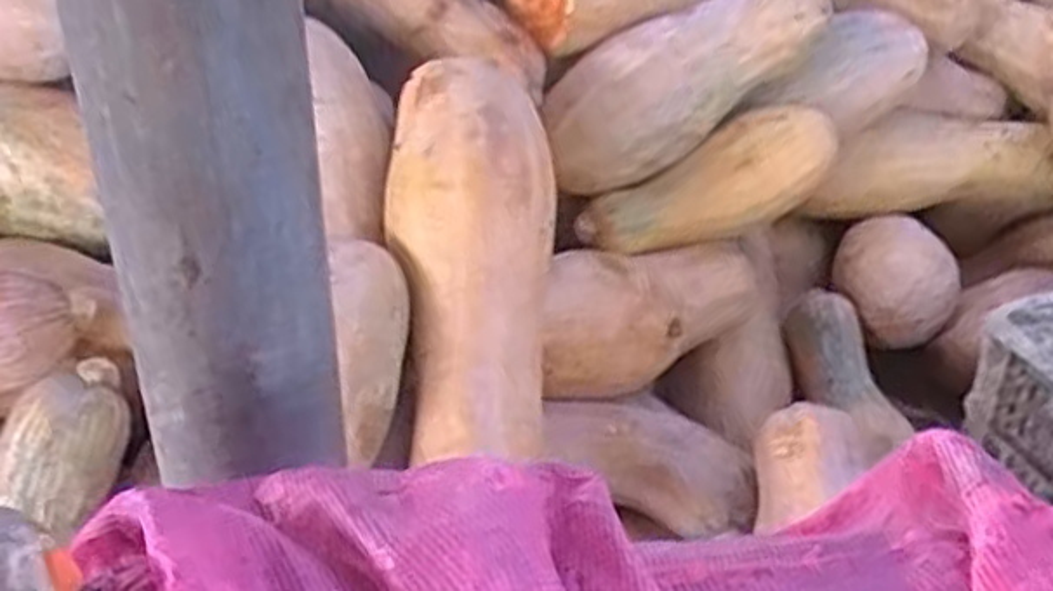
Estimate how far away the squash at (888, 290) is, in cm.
115.7
